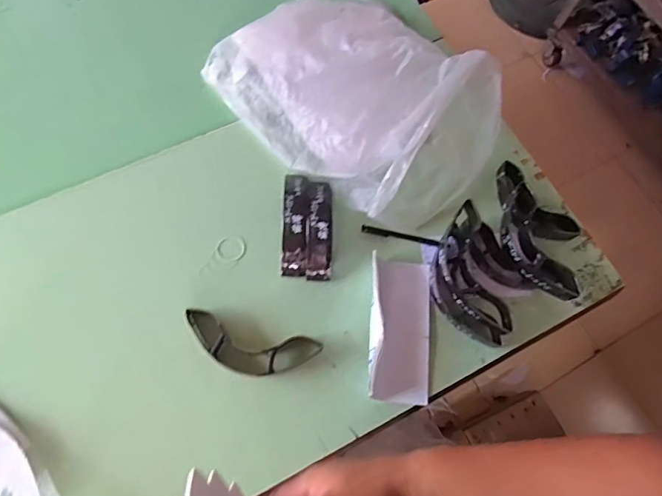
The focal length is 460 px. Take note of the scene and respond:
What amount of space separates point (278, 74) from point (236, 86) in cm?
8.0

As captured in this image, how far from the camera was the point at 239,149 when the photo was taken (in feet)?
2.40

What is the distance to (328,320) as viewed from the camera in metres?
0.67

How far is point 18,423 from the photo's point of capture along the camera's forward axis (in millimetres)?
590

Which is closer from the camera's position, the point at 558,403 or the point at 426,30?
the point at 426,30

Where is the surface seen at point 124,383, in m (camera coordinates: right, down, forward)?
(-0.296, 0.193, 0.644)

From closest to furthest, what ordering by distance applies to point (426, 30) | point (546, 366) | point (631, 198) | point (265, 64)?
point (265, 64) < point (426, 30) < point (546, 366) < point (631, 198)

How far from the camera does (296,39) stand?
0.70 m

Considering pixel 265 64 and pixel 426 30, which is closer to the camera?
pixel 265 64

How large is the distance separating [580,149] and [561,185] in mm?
174

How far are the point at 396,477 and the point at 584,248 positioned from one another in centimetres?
53.8

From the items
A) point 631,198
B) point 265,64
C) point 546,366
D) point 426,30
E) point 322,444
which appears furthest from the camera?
point 631,198

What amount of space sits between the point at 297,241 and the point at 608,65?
1.43 metres

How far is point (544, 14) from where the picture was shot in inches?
64.57

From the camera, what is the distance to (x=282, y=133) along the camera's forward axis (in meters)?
0.72

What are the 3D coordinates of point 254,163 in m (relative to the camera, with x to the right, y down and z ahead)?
(-0.124, -0.135, 0.728)

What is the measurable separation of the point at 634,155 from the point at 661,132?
4.43 inches

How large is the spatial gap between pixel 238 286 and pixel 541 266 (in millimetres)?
434

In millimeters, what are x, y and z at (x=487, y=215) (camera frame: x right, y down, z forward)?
(250, -54, 754)

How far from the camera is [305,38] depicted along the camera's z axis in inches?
27.48

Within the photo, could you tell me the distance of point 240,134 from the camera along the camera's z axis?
73.8 cm

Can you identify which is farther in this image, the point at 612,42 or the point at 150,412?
the point at 612,42

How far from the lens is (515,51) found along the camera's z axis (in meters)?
1.72
